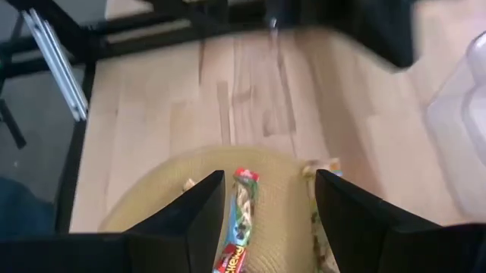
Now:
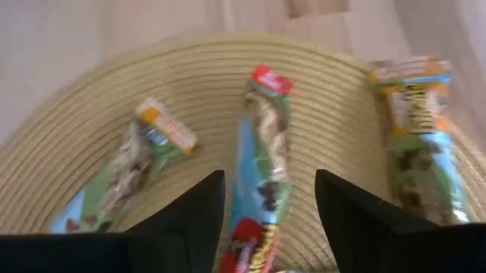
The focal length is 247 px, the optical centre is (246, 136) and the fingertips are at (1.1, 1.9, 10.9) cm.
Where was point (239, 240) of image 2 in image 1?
[225, 253]
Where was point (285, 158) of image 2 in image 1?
[250, 213]
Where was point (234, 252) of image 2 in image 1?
[222, 259]
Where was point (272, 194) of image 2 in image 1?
[241, 231]
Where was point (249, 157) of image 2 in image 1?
[233, 212]
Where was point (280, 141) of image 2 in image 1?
[248, 204]
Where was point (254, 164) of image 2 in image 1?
[235, 215]
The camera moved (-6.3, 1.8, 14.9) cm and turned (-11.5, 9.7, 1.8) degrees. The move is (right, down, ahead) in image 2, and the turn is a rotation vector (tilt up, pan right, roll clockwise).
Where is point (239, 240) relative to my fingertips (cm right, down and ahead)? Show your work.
Same point in image 1: (225, 253)
Lens distortion: small
With the camera's turn undone = (225, 253) rotated by (11.5, -9.7, -1.8) degrees = (188, 200)
Disparity in x = 188 - 239 = -51 px
Pixels from centre = 188 - 246 = -58 px
Depth = (focal length * move right - pixels from centre * move ahead) / disparity = (247 * (-6.3) - (-58) * 14.9) / (-51) = (-1556.1 - (-864.2)) / (-51) = -691.9 / (-51) = 13.6 cm
Right of the camera = (x - centre x) * depth / focal length = (239 - 246) * 13.6 / 247 = -0.4 cm
Down from the camera = (y - centre y) * depth / focal length = (240 - 136) * 13.6 / 247 = 5.7 cm
Offset = (right, down, depth) - fingertips = (-0.4, 5.7, 13.6) - (1.1, 1.9, 10.9) = (-1.5, 3.8, 2.7) cm
If I closed now, would that point be between the fingertips? no
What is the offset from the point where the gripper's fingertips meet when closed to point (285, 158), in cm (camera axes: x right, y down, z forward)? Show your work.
Same point in image 1: (250, 213)
Lens distortion: small
With the camera's turn undone = (250, 213) rotated by (11.5, -9.7, -1.8) degrees = (210, 162)
Disparity in x = 210 - 285 = -75 px
Pixels from centre = 210 - 246 = -36 px
Depth = (focal length * move right - pixels from centre * move ahead) / disparity = (247 * (-6.3) - (-36) * 14.9) / (-75) = (-1556.1 - (-536.4)) / (-75) = -1019.7 / (-75) = 13.6 cm
Right of the camera = (x - centre x) * depth / focal length = (285 - 246) * 13.6 / 247 = 2.1 cm
Down from the camera = (y - centre y) * depth / focal length = (158 - 136) * 13.6 / 247 = 1.2 cm
Offset = (right, down, depth) - fingertips = (2.1, 1.2, 13.6) - (1.1, 1.9, 10.9) = (1.0, -0.7, 2.7) cm
If I closed now, would that point be between the fingertips? no
